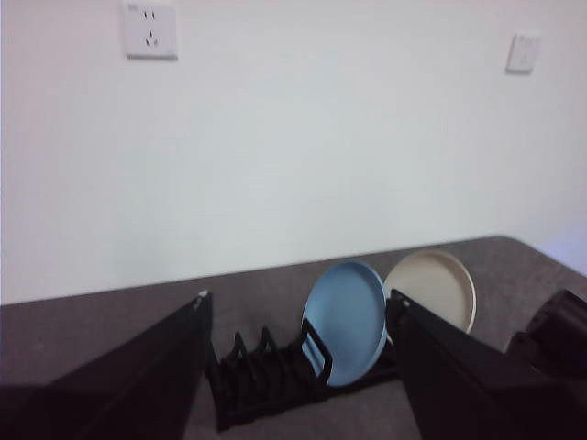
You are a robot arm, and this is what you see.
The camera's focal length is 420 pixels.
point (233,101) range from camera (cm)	82
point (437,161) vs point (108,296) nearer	point (108,296)
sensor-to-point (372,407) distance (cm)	64
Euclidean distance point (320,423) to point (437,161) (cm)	70
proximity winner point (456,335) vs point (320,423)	point (456,335)
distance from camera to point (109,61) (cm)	72
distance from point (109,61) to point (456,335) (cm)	78
